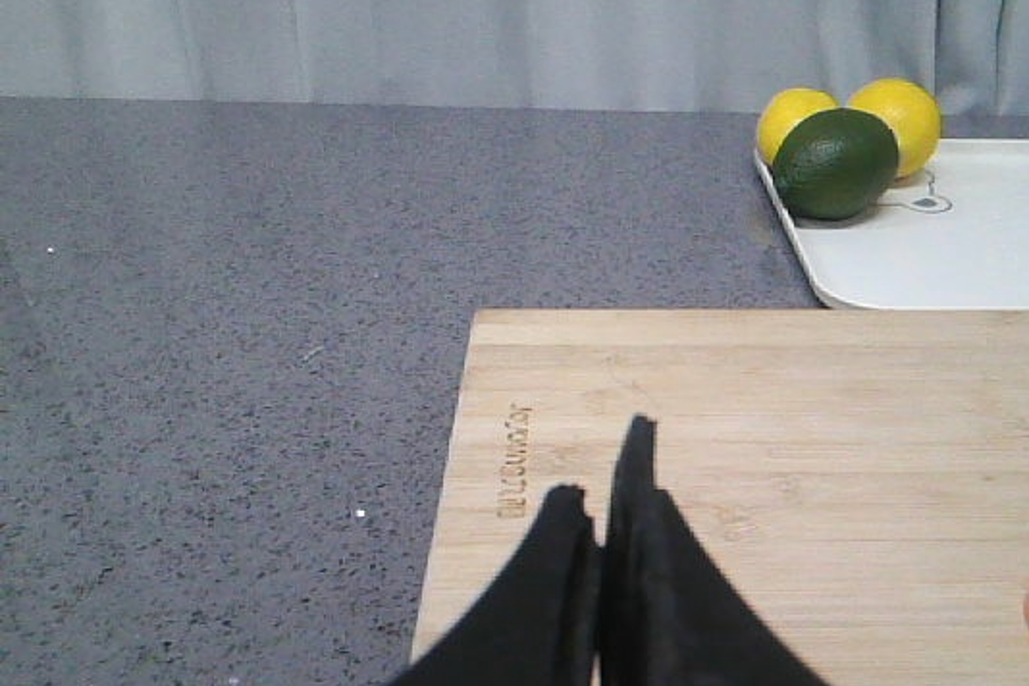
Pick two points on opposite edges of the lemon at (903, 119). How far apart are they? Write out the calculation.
Actual span ≈ 6.3 cm
Edge pixels: (877, 81), (928, 156)
Apparent span = √((928 - 877)² + (156 - 81)²) = 91 px
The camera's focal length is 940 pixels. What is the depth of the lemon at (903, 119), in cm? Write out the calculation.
Distance from the camera = focal length × actual span / apparent span = 940 × 6.3 / 91 = 65.1 cm
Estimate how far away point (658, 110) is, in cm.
80.4
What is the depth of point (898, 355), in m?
0.434
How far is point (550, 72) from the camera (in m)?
0.785
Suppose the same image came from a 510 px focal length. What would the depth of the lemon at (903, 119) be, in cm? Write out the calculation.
Distance from the camera = focal length × actual span / apparent span = 510 × 6.3 / 91 = 35.3 cm
